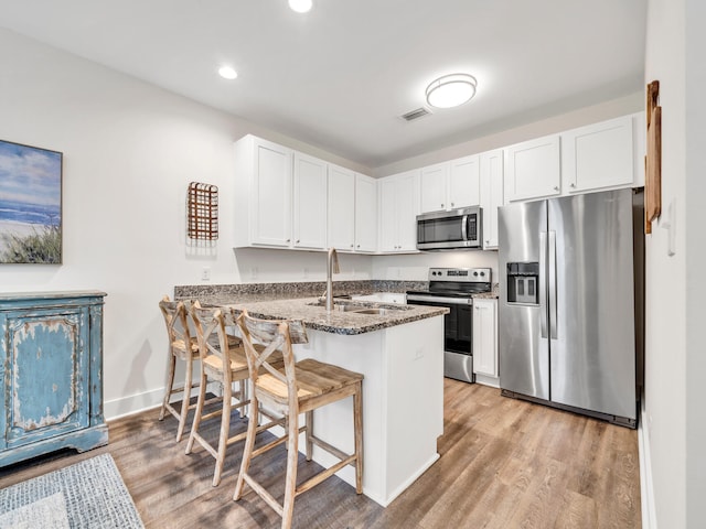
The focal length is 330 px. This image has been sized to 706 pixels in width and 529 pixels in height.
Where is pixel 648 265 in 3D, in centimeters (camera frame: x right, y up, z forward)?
(187, 0, 207)

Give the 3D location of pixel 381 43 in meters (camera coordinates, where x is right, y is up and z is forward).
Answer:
(0.20, 1.60, 2.36)

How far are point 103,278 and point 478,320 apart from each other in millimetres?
3429

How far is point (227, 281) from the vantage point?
338 centimetres

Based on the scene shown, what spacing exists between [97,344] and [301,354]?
1.39 meters

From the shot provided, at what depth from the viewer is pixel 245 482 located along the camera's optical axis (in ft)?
5.71

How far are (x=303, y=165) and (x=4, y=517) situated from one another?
3.35 meters

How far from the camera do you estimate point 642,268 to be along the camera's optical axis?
2.53 m

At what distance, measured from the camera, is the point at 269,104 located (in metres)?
3.23

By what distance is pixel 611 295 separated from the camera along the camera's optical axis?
254cm

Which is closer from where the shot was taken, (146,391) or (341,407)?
(341,407)

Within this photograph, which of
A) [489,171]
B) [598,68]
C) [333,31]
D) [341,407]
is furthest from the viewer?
[489,171]

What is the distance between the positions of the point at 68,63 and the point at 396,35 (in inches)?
97.1

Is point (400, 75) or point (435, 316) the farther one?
point (400, 75)

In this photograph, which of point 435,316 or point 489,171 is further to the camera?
point 489,171

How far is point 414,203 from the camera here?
4.25m

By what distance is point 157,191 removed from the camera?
2.92 m

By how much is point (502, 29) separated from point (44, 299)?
11.3ft

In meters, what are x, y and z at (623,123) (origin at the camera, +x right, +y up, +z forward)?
(2.30, 1.20, 2.78)

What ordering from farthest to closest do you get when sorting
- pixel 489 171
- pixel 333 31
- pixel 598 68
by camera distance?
pixel 489 171, pixel 598 68, pixel 333 31

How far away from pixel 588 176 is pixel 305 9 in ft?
8.92

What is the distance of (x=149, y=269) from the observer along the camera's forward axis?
285 centimetres

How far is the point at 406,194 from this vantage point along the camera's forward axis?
434 cm
